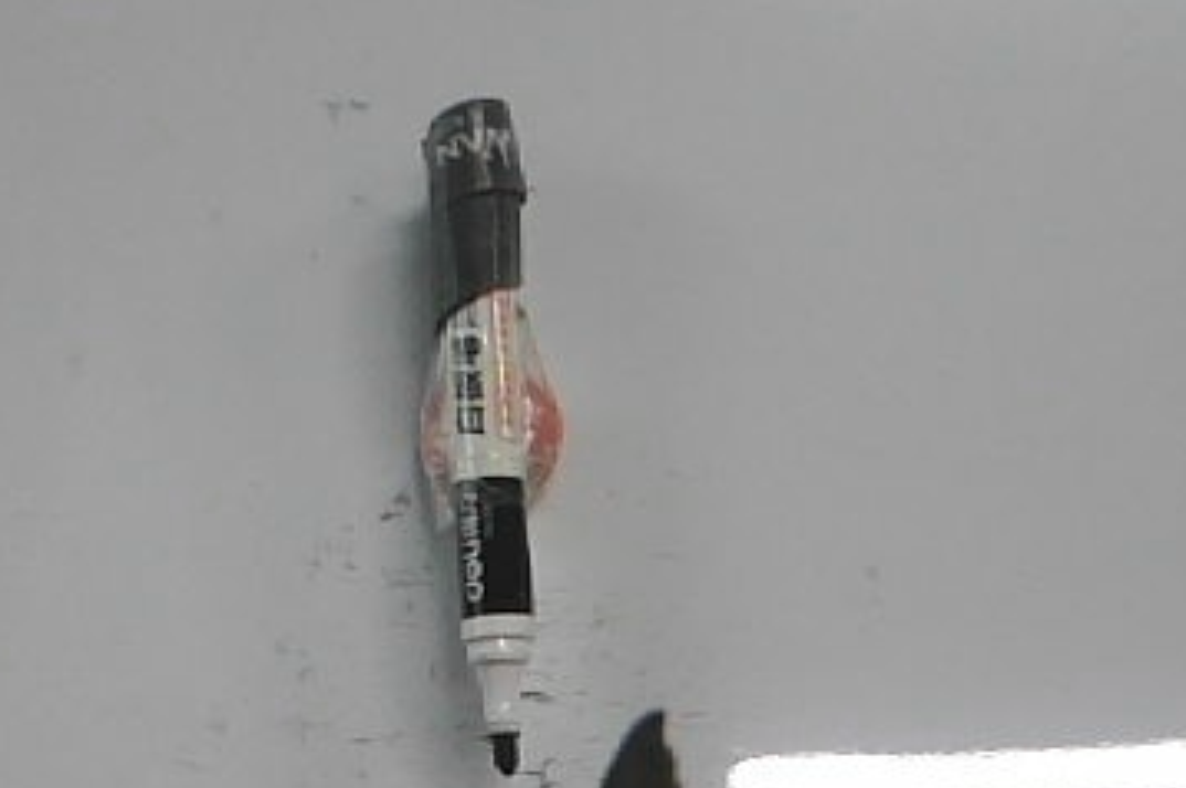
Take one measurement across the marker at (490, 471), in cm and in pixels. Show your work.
Physical size ≈ 13.0 cm
Opposite edges: (490, 100), (490, 739)
Apparent size = 739 - 100 = 639 px
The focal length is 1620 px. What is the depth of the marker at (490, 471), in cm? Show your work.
Depth = focal length * physical size / apparent size = 1620 * 13.0 / 639 = 33.0 cm
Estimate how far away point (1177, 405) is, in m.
0.348
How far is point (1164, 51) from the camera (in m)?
0.362
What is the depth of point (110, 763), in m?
0.336
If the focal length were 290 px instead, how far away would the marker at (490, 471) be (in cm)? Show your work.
Depth = focal length * physical size / apparent size = 290 * 13.0 / 639 = 5.9 cm
